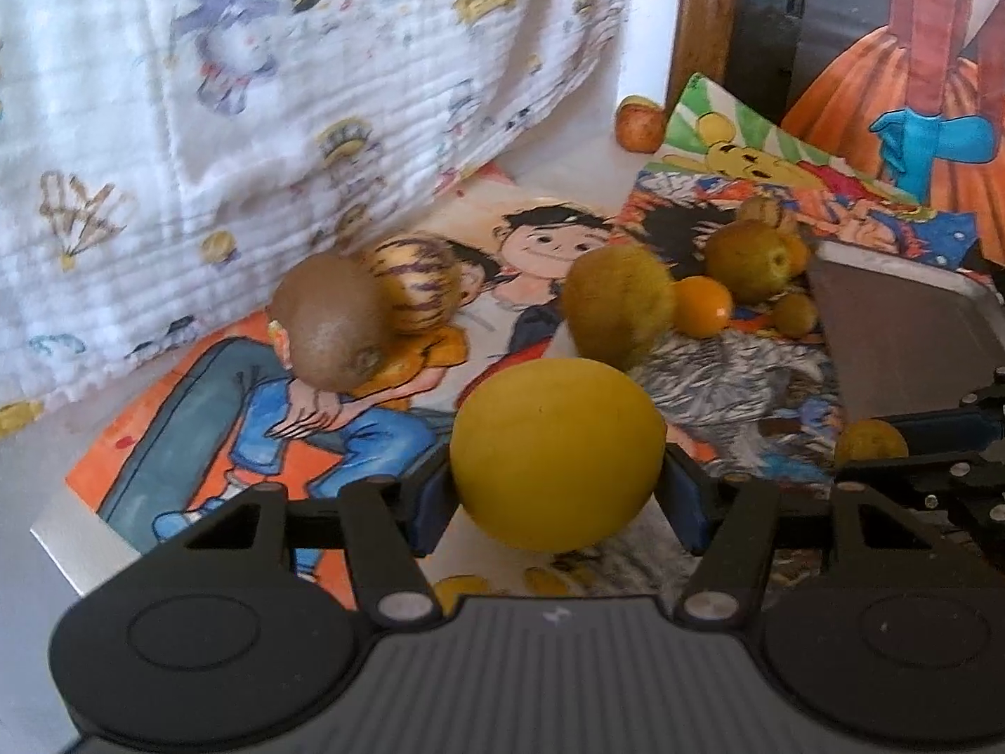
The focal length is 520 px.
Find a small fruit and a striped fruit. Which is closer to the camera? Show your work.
Small fruit: pixel (704, 305), depth ≈ 26.9 cm
Striped fruit: pixel (415, 267), depth ≈ 22.7 cm
Compare the depths: 22.7 < 26.9
Answer: striped fruit
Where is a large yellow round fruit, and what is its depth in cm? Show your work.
Location: (555, 450)
Edge pixels: (451, 443), (662, 465)
Apparent size = √((662 − 451)² + (465 − 443)²) = 212 px
True size ≈ 5.3 cm
Distance = focal length × true size / apparent size = 520 × 5.3 / 212 = 13.0 cm
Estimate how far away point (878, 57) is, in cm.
67.3
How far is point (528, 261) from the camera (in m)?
0.339
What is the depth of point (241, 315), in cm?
20.7
